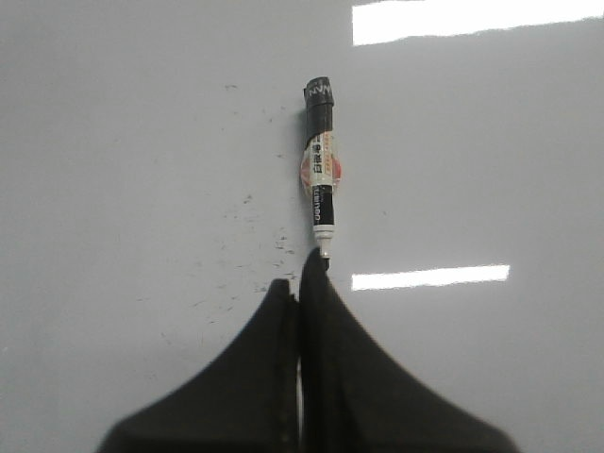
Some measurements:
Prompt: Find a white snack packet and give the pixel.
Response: no white snack packet visible

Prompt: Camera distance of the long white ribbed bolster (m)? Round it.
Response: long white ribbed bolster not found

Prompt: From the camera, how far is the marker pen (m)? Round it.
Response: 0.32 m

